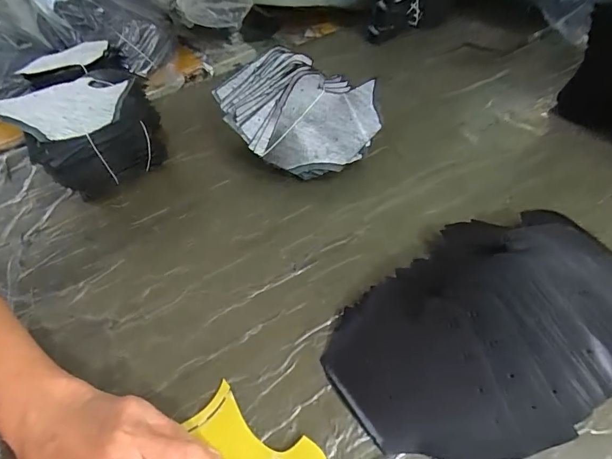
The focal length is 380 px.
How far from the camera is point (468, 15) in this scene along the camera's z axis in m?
0.669

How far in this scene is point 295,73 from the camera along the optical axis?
425 mm

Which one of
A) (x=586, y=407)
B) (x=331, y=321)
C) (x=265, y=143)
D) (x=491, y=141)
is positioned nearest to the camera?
(x=586, y=407)

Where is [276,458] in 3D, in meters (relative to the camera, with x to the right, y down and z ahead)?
(-0.020, 0.155, 0.256)

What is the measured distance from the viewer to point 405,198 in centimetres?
42.5

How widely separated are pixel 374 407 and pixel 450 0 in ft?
2.275

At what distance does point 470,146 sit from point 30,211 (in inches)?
20.97

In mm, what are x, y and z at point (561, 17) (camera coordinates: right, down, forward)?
(388, -322, 608)

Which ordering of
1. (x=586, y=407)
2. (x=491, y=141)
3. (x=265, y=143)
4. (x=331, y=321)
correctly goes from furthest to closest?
(x=491, y=141)
(x=265, y=143)
(x=331, y=321)
(x=586, y=407)

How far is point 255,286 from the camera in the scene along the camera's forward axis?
35.2cm

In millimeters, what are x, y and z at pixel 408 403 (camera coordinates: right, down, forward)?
(70, 120, 268)

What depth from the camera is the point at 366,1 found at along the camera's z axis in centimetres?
70.5

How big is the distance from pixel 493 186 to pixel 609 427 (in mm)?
240

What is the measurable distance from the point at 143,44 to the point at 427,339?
2.006ft

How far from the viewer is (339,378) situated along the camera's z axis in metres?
0.290

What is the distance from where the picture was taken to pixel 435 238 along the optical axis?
0.370 metres

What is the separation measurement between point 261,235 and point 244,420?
18.1 cm

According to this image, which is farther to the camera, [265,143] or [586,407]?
[265,143]

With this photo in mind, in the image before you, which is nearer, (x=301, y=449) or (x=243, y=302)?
(x=301, y=449)

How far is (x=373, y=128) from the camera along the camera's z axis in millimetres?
426

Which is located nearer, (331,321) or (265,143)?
(331,321)

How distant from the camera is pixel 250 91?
45.6 cm

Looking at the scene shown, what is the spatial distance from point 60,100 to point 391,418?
430mm
